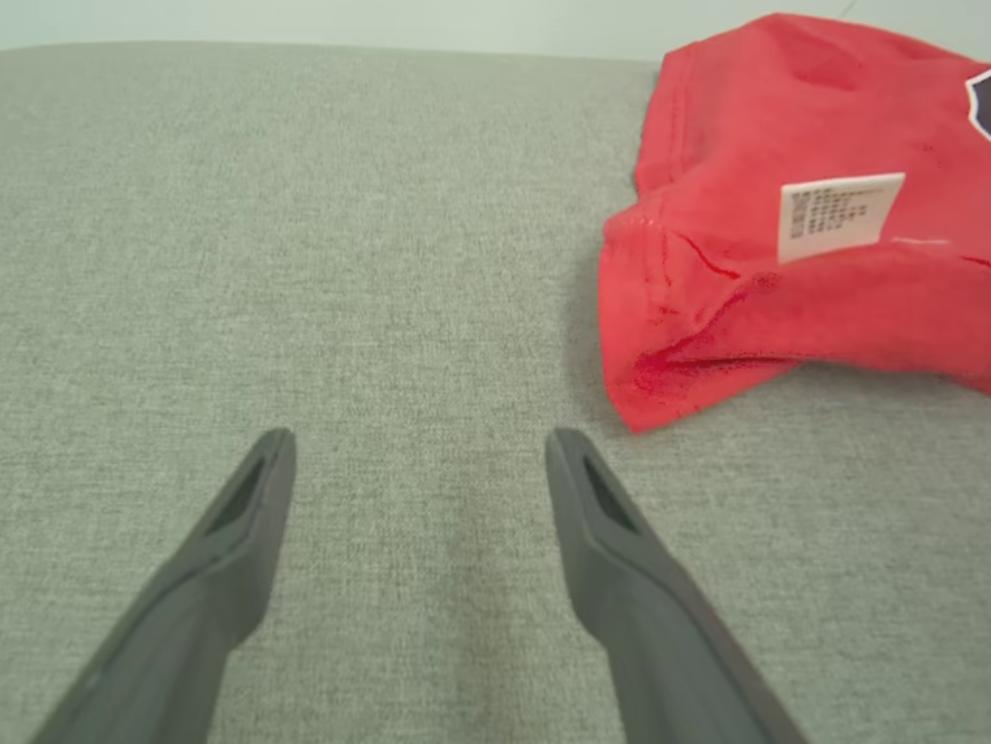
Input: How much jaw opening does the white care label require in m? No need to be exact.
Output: 0.03 metres
